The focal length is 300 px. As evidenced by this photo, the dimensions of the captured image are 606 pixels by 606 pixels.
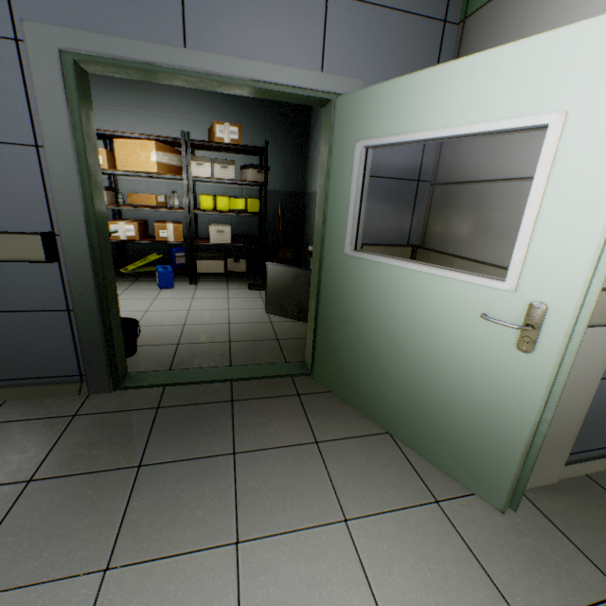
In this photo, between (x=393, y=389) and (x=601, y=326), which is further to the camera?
(x=393, y=389)

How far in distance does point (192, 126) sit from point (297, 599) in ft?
19.2

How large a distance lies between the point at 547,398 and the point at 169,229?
4.92 metres

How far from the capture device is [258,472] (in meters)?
1.66

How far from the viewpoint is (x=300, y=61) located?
73.7 inches

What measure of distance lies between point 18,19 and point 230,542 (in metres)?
2.71

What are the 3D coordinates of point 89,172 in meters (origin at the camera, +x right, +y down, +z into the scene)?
(-1.27, -0.77, 1.80)

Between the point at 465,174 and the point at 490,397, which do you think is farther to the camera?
the point at 465,174

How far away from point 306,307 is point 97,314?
2.01m

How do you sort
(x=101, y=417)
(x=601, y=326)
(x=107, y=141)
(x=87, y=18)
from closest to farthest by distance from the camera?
(x=601, y=326) → (x=87, y=18) → (x=101, y=417) → (x=107, y=141)

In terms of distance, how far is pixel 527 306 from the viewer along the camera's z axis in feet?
4.17

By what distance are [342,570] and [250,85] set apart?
2539 mm

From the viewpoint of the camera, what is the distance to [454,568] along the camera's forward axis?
4.16 ft

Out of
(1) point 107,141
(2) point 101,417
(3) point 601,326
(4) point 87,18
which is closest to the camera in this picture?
(3) point 601,326

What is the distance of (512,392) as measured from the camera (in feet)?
4.48

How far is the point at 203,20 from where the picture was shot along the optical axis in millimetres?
1700

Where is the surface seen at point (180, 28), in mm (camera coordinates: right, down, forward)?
(-683, -1528, 1688)

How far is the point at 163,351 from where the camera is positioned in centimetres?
286

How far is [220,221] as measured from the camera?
5.56m

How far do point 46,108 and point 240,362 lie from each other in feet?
6.93

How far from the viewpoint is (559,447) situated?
161cm

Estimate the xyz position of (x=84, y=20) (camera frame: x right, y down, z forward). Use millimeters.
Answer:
(-1142, -1479, 1586)
